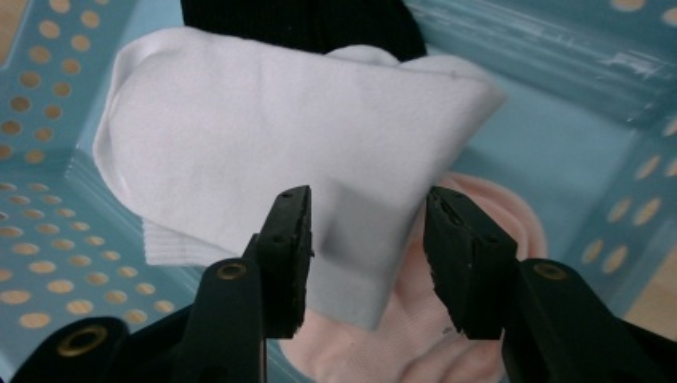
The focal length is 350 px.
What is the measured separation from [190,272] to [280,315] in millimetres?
136

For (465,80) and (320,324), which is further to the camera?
(320,324)

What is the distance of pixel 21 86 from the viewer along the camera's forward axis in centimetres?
18.9

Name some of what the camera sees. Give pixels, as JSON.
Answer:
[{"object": "pink sock", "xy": [497, 216]}]

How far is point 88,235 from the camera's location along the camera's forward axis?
190mm

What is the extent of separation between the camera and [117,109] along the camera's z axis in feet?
0.450

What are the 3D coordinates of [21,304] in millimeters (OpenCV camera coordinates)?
(-123, 44, 134)

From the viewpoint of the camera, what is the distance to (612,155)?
0.124 meters

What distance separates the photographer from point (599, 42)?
0.125m

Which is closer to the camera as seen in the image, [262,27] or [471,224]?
[471,224]

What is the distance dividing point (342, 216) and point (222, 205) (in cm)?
4.9

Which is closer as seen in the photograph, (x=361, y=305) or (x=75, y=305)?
(x=361, y=305)

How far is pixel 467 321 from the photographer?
7.3cm

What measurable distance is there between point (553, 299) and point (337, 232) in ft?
0.238

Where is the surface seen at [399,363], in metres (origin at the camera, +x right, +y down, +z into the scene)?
(0.023, 0.064, 0.128)

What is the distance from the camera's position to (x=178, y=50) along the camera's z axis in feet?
0.442

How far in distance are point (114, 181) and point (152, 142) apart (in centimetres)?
2.7

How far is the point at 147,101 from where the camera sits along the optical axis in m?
0.135
